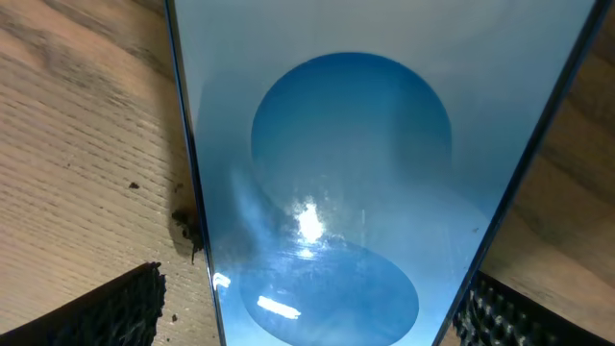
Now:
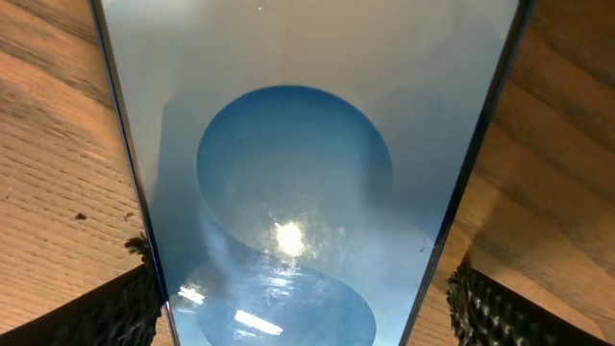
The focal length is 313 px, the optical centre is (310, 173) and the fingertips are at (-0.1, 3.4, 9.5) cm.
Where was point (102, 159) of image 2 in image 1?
[157, 128]
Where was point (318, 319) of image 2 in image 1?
[358, 296]
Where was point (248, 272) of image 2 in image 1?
[293, 246]
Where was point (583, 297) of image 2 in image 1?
out of view
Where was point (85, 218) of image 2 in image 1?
[137, 187]
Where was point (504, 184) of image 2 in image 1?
[570, 165]
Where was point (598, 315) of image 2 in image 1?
out of view
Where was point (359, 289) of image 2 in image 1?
[403, 268]
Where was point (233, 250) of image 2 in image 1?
[276, 222]
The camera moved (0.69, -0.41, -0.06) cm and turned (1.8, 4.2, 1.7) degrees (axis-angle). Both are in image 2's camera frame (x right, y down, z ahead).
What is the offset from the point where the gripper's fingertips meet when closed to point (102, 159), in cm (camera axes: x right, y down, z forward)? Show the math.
Same point in image 1: (157, 128)
Lens distortion: small
Corrected for the turn = (157, 128) rotated by (-1.8, -4.2, -1.7) degrees = (127, 141)
Disparity in x = 127 - 102 = 25 px
Pixels from centre = 127 - 310 = -183 px
Depth = (focal length × move right - pixels from centre × move ahead) / disparity = (313 × 0.69 - (-183) × (-0.06)) / 25 = (215.97 - 10.98) / 25 = 204.99 / 25 = 8.2 cm
Right of the camera = (x - centre x) × depth / focal length = (102 - 310) × 8.2 / 313 = -5.4 cm
Down from the camera = (y - centre y) × depth / focal length = (159 - 173) × 8.2 / 313 = -0.4 cm
From the fingertips = (right, down, depth) - fingertips = (-5.4, -0.4, 8.2) - (-0.1, 3.4, 9.5) = (-5.3, -3.8, -1.3) cm
Between the fingers? no
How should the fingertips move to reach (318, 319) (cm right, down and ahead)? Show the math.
Same point in image 1: (358, 296)
Lens distortion: small
Corrected for the turn = (358, 296) rotated by (-1.8, -4.2, -1.7) degrees = (339, 305)
Disparity in x = 339 - 318 = 21 px
Pixels from centre = 339 - 310 = 29 px
Depth = (focal length × move right - pixels from centre × move ahead) / disparity = (313 × 0.69 - 29 × (-0.06)) / 21 = (215.97 - (-1.74)) / 21 = 217.71 / 21 = 10.4 cm
Right of the camera = (x - centre x) × depth / focal length = (318 - 310) × 10.4 / 313 = 0.3 cm
Down from the camera = (y - centre y) × depth / focal length = (319 - 173) × 10.4 / 313 = 4.9 cm
From the fingertips = (right, down, depth) - fingertips = (0.3, 4.9, 10.4) - (-0.1, 3.4, 9.5) = (0.4, 1.5, 0.9) cm
Between the fingers? maybe
